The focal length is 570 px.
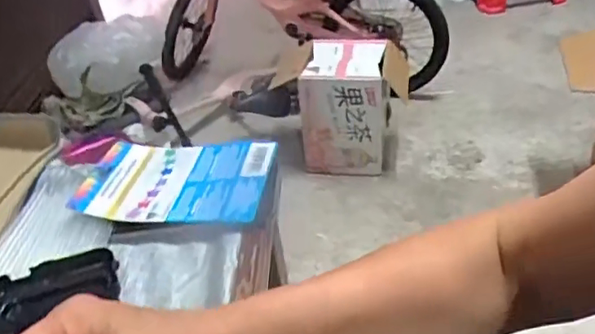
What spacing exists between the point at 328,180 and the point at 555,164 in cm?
69.4

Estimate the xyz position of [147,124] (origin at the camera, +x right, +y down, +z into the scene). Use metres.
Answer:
(-0.463, -0.132, 1.771)

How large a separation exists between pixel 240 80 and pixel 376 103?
0.589 m

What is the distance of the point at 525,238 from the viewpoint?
374 millimetres

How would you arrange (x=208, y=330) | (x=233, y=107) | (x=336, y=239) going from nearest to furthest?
1. (x=208, y=330)
2. (x=336, y=239)
3. (x=233, y=107)

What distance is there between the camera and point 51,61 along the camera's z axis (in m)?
1.863

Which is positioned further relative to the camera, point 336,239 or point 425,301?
point 336,239

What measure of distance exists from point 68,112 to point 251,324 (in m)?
1.640

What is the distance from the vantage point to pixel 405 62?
1.817 metres

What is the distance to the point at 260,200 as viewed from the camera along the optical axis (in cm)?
50.8

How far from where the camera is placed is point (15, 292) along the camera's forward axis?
18.27 inches

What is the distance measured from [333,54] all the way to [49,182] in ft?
3.571

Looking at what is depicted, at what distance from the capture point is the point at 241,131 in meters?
1.861

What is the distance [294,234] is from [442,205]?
0.412m

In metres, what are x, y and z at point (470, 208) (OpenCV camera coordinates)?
(0.454, 0.110, 1.500)

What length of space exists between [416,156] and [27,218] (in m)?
1.348

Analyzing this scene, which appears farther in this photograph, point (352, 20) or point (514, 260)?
point (352, 20)

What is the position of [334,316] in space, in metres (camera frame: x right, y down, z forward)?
(0.023, 0.094, 0.360)

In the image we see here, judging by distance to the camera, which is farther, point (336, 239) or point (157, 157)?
point (336, 239)

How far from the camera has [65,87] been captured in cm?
189.5

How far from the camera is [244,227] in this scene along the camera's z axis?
497 mm

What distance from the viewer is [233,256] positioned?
1.573 feet

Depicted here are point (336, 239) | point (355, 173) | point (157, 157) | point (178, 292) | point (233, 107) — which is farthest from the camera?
point (233, 107)
